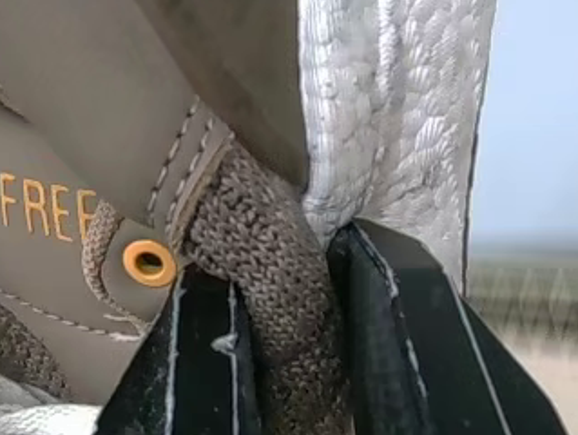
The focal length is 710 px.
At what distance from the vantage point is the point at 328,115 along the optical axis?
0.271ft

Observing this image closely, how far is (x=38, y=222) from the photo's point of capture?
10.5 centimetres

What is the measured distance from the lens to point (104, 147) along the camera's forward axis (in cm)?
7.4

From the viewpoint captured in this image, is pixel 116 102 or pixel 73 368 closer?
pixel 116 102

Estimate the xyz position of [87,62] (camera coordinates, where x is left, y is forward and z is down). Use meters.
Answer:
(0.021, 0.070, -0.016)

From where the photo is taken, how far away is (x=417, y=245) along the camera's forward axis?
0.084 metres

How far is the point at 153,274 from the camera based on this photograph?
9.4cm

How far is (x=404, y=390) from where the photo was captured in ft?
0.225

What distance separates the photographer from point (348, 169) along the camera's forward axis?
0.284 feet

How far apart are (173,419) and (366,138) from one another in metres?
0.042

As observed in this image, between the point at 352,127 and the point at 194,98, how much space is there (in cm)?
2.2

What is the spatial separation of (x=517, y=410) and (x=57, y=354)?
76 millimetres

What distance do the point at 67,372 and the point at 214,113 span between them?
6.3cm

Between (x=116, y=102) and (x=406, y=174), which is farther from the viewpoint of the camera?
(x=406, y=174)

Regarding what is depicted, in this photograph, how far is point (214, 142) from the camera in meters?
0.072

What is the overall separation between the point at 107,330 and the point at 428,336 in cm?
5.6

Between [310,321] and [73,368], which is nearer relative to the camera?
[310,321]

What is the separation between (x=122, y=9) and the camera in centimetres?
6.7

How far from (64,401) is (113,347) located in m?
0.019

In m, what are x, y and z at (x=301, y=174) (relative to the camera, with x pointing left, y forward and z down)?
(-0.001, 0.084, -0.005)

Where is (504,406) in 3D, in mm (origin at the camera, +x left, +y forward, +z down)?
(-20, 67, 17)
